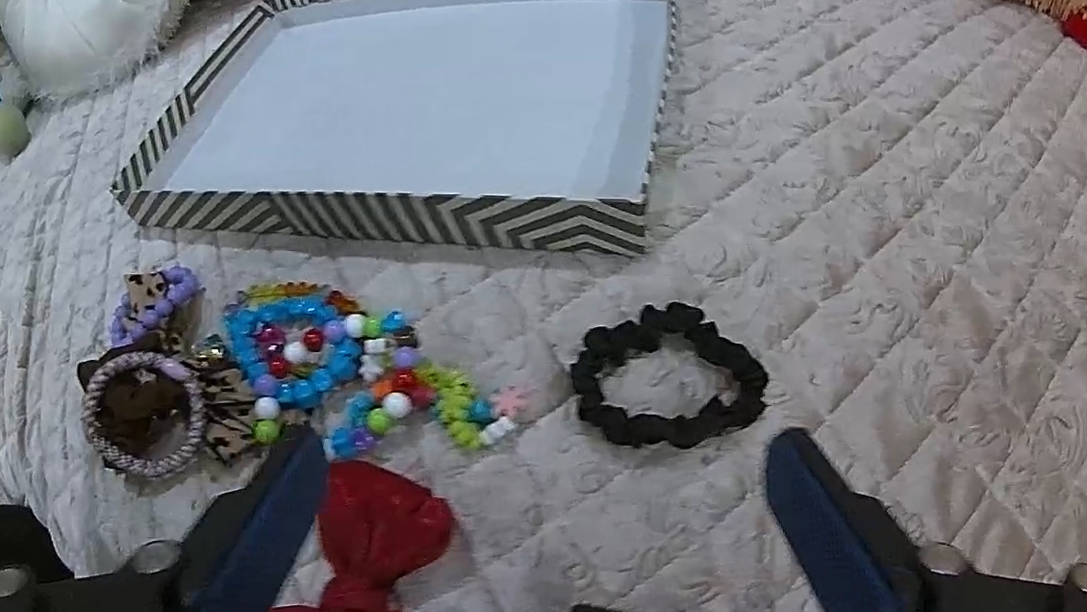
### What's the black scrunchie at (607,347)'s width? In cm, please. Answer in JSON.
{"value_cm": 6.4}

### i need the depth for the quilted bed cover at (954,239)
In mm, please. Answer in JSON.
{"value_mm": 225}

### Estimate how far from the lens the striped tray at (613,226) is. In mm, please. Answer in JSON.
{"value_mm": 236}

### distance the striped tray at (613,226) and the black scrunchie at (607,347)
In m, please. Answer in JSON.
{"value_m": 0.052}

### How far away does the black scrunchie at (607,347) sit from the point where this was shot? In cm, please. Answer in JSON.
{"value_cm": 21.2}

